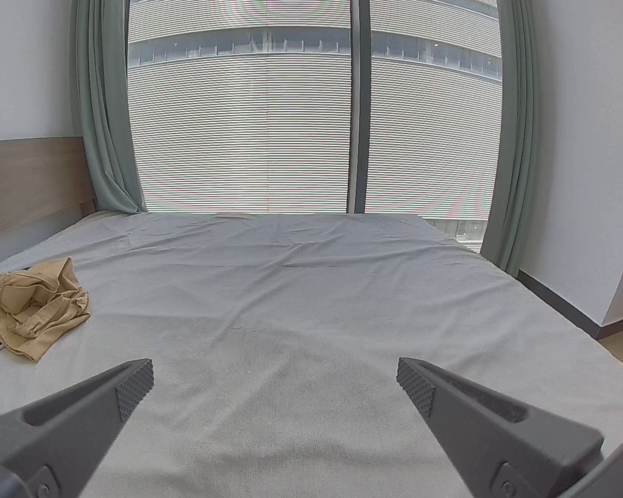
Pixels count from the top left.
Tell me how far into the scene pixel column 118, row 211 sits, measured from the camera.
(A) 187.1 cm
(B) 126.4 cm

(B) 126.4 cm

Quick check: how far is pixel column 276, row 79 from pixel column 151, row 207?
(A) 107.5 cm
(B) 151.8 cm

(A) 107.5 cm

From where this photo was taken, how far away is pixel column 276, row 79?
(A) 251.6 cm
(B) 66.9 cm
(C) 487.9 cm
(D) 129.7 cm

(D) 129.7 cm

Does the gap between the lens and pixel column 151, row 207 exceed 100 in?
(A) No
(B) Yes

(A) No

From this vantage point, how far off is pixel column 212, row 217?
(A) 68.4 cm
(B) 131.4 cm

(B) 131.4 cm

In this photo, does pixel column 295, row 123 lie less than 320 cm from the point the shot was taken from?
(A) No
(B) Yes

(B) Yes

